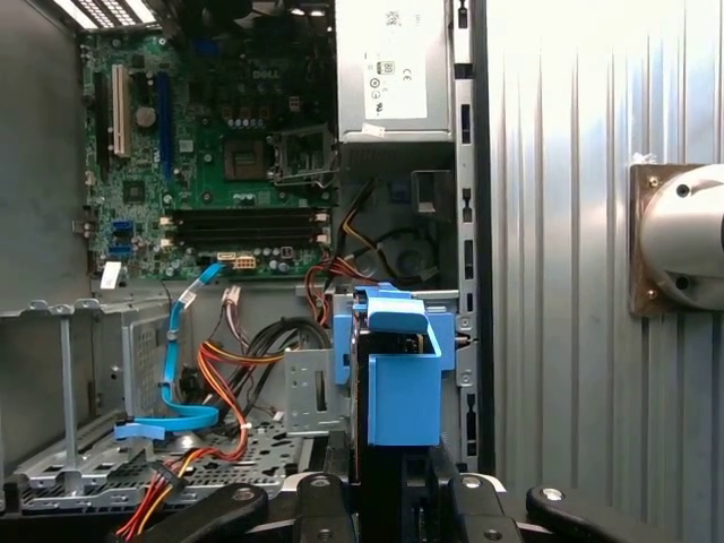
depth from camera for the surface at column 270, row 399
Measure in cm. 46.4 centimetres
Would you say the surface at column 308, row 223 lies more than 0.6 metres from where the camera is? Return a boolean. False
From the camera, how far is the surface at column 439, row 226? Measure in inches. 17.9 inches
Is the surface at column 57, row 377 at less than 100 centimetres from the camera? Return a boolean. True
